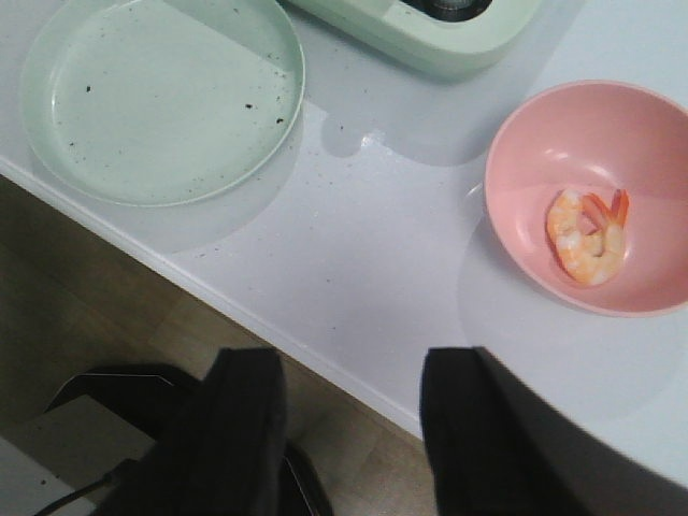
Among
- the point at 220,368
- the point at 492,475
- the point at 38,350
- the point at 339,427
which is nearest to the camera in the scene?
the point at 492,475

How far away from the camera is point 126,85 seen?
1.207 feet

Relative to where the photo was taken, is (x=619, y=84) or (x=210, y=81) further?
(x=210, y=81)

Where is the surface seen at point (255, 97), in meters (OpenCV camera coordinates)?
(-0.059, -0.102, 0.364)

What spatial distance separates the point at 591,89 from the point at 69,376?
111.7 centimetres

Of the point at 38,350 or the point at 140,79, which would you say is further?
the point at 38,350

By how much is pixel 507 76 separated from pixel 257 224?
0.20m

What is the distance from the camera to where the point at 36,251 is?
3.856 feet

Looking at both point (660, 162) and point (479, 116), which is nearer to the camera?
point (660, 162)

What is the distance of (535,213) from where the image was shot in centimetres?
33.1

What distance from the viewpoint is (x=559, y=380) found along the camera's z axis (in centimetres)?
31.0

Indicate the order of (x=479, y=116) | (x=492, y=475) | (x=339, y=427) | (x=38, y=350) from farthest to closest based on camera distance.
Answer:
(x=38, y=350)
(x=339, y=427)
(x=479, y=116)
(x=492, y=475)

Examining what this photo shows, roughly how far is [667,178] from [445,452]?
0.988 feet

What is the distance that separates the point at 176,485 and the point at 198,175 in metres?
0.29

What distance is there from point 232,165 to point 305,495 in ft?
2.53

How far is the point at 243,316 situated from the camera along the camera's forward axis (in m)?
0.32

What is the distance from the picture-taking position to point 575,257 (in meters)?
0.31

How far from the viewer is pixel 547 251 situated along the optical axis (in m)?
0.32

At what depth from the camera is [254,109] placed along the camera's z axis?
0.36 meters

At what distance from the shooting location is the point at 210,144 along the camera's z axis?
0.35 m

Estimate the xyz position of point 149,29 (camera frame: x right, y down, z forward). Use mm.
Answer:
(-136, -154, 381)

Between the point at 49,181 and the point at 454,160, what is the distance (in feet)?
0.88

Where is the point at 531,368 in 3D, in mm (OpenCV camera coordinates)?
(112, 72, 312)
